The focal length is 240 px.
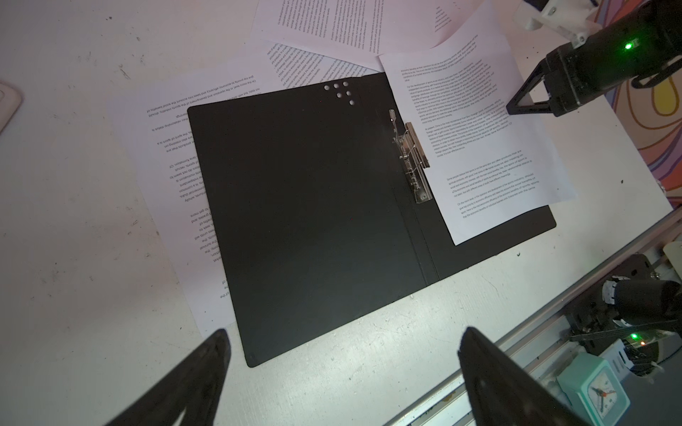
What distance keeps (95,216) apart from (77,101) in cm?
13.8

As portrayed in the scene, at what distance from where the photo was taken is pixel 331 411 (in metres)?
0.267

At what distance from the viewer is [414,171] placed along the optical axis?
354mm

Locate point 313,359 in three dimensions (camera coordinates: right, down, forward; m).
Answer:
(-0.033, 0.161, 0.275)

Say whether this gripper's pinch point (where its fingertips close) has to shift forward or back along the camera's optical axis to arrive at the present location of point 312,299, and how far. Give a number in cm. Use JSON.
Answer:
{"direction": "forward", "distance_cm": 19.5}

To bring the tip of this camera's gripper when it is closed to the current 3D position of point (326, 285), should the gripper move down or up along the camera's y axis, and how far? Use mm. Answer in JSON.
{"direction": "down", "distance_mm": 37}

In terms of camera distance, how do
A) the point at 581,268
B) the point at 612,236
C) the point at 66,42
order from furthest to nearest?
the point at 612,236 → the point at 581,268 → the point at 66,42

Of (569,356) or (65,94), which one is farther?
(569,356)

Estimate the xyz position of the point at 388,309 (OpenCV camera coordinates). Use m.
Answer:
(0.058, 0.119, 0.304)

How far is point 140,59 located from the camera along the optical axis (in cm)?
31.4

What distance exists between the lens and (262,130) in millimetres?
324

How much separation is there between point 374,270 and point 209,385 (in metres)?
0.247

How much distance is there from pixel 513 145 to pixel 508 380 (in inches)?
17.39

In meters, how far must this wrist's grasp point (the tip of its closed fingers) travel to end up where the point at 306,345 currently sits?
0.211

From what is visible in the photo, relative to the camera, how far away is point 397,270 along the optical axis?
1.040 ft

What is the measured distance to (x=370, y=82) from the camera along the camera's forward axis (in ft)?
1.237

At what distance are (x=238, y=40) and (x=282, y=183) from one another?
21.6cm

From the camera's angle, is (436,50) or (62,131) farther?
(436,50)

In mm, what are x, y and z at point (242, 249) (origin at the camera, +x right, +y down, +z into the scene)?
(-120, 44, 286)

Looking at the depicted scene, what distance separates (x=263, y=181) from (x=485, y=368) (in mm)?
287

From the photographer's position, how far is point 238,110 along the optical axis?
324mm

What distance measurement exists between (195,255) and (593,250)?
591 mm

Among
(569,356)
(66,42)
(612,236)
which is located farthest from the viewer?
(612,236)

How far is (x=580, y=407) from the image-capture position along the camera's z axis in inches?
11.86

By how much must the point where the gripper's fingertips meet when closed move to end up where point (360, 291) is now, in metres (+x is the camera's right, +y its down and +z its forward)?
(0.023, 0.046, 0.208)

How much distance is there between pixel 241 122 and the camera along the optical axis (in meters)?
0.321
